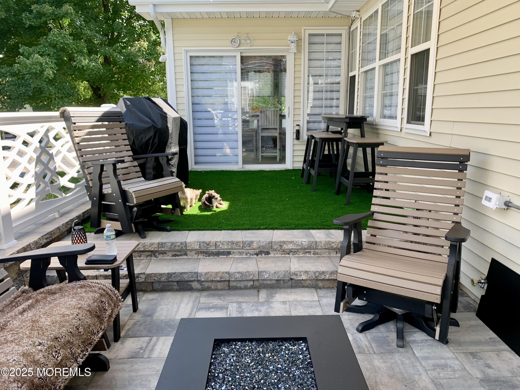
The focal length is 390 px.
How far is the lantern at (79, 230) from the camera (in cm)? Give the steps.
Endpoints: (76, 219), (79, 243)
Actual span ≈ 15.5 cm
Apparent span = √((79 - 76)² + (243 - 219)²) = 24 px
Depth = focal length × actual span / apparent span = 390 × 15.5 / 24 = 251.9 cm
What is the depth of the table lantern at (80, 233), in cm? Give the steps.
Endpoints: (76, 220), (79, 243)
Actual span ≈ 15.4 cm
Apparent span = √((79 - 76)² + (243 - 220)²) = 23 px
Depth = focal length × actual span / apparent span = 390 × 15.4 / 23 = 261.1 cm
